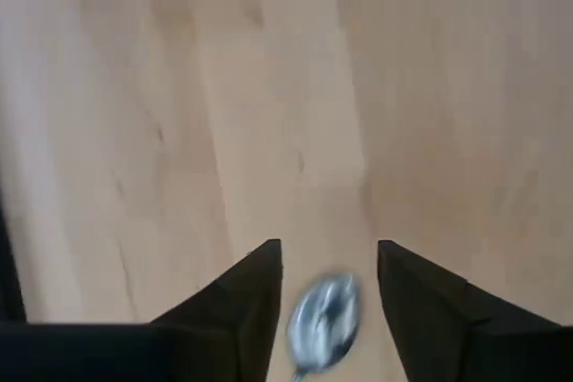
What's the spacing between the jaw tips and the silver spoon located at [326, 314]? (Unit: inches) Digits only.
4.4
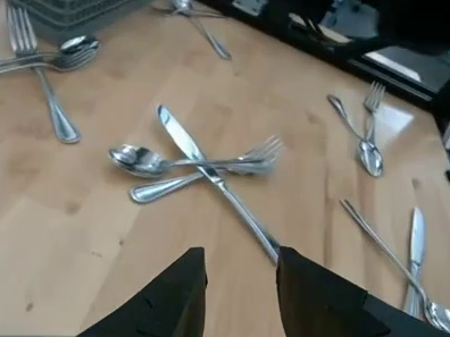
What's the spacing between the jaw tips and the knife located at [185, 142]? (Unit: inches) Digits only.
12.0
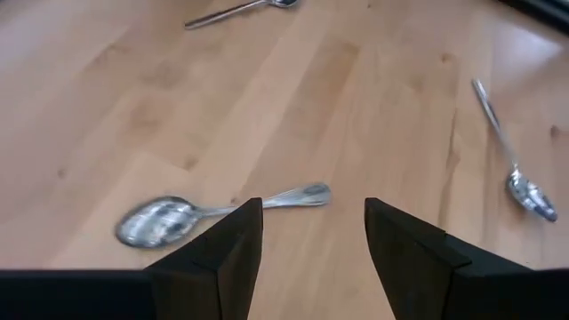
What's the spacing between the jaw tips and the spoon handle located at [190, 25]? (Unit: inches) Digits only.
12.0
